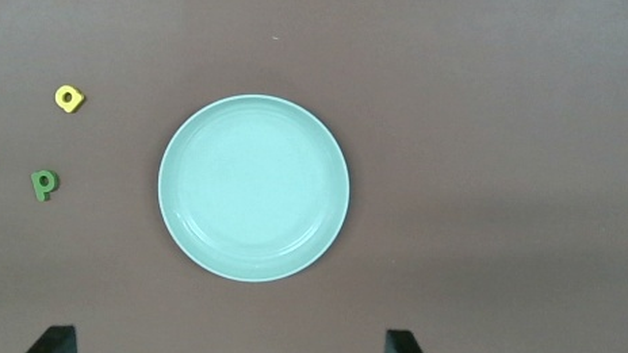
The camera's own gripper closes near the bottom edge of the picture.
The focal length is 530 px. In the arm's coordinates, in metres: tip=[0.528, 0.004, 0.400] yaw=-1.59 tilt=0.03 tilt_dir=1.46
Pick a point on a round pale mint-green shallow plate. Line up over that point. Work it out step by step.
Round pale mint-green shallow plate: at (253, 175)
Going straight down, the gripper lands at: (267, 164)
Offset right in the picture ~ -0.015 m
Offset up in the picture ~ -0.011 m
Picture right, in the arm's axes = (cos(yaw), sin(yaw)) = (cos(-1.59), sin(-1.59)) = (-0.019, -1.000)
Picture up, in the arm's axes = (-sin(yaw), cos(yaw)) = (1.000, -0.019)
Move = offset right * picture right + offset up * picture up = -0.015 * (-0.019, -1.000) + (-0.011) * (1.000, -0.019) = (-0.011, 0.015) m
Goal = tip + move = (0.528, 0.004) + (-0.011, 0.015) = (0.517, 0.019) m
Distance to move = sqrt((-0.011)**2 + 0.015**2) = 0.019 m
Lined up to begin with (within 0.02 m)? 0.019 < 0.02, so yes
